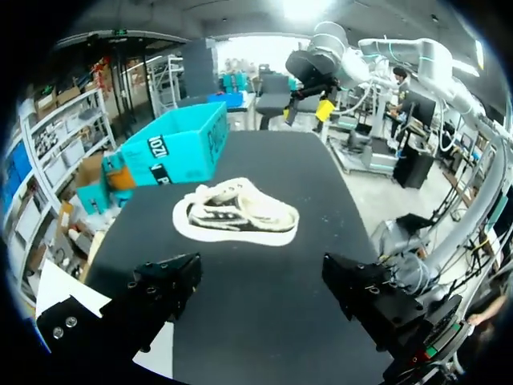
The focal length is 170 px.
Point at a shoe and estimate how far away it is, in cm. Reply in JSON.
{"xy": [232, 210], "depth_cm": 26.3}
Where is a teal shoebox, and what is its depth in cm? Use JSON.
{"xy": [179, 147], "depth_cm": 39.4}
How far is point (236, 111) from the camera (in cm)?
131.6
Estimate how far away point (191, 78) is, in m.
1.373
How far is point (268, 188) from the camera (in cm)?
45.1
